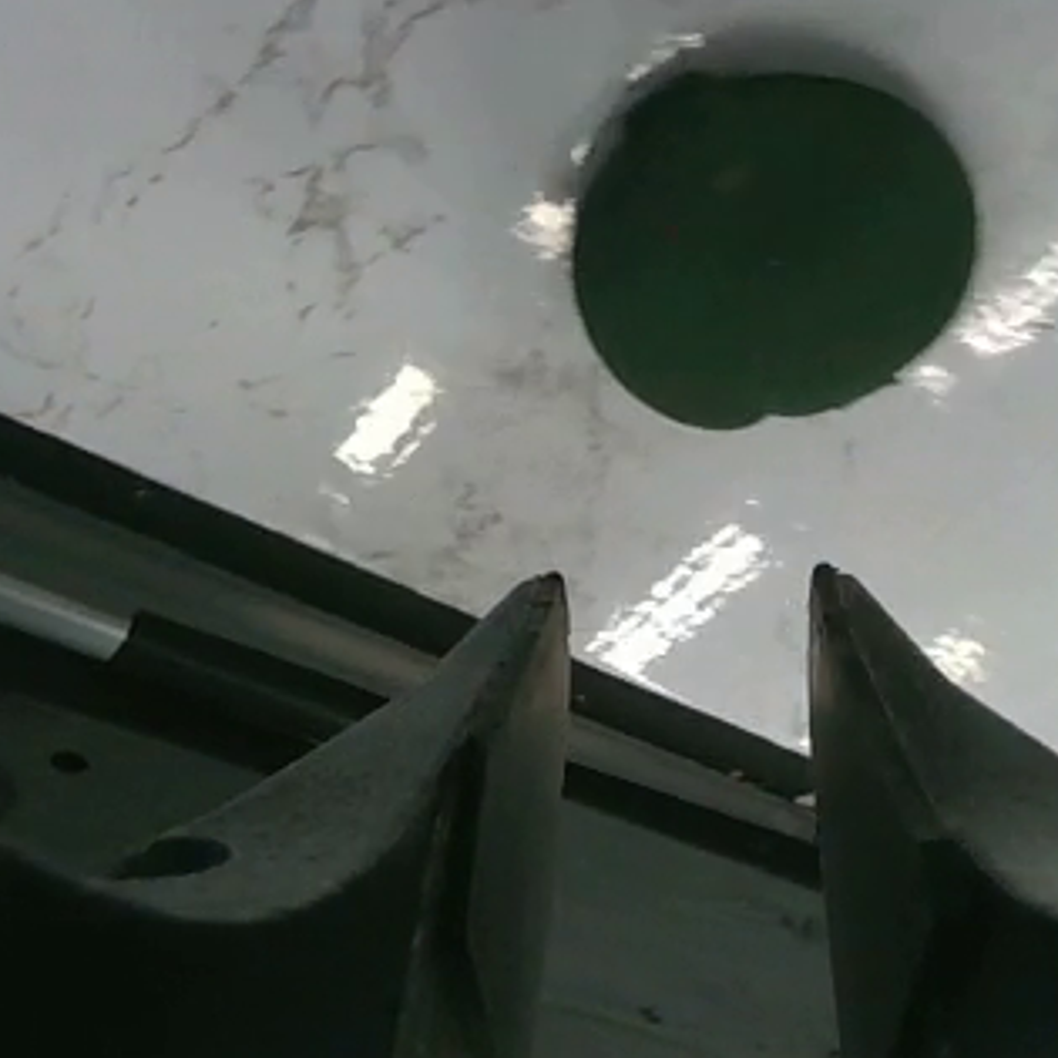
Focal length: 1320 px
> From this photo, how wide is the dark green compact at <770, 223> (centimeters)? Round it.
About 5 centimeters.
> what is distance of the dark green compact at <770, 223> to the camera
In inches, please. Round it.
6 inches.
